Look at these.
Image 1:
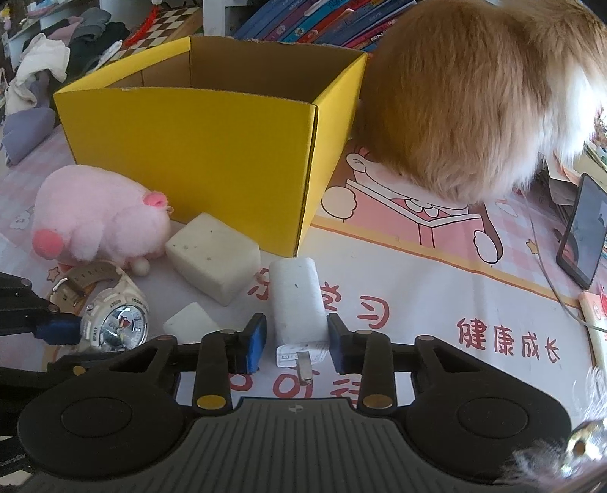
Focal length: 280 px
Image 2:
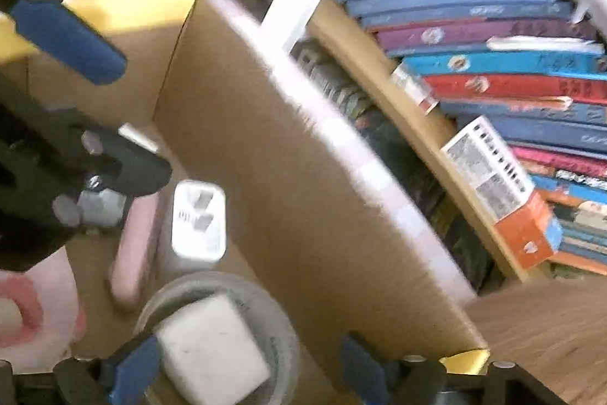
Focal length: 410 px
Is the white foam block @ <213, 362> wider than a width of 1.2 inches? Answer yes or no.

yes

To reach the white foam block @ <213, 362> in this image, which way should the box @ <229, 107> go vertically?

down

